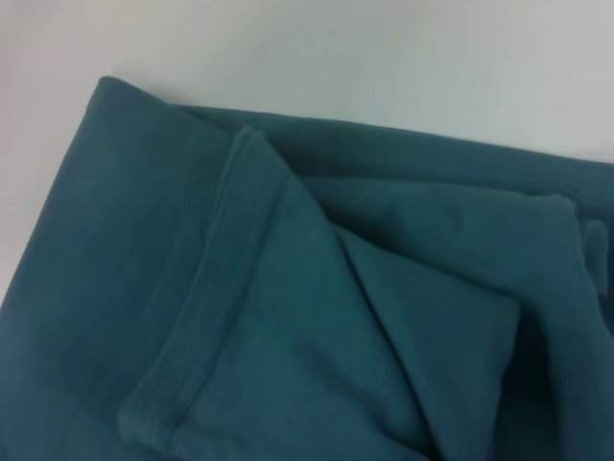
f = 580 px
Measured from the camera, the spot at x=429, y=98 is 28 centimetres away.
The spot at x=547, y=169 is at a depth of 26 centimetres.
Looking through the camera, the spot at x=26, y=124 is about 33 centimetres away.
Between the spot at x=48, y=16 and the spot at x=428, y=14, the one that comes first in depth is the spot at x=428, y=14.
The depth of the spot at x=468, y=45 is 28 centimetres.
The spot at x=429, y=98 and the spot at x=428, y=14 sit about 5 centimetres from each other.
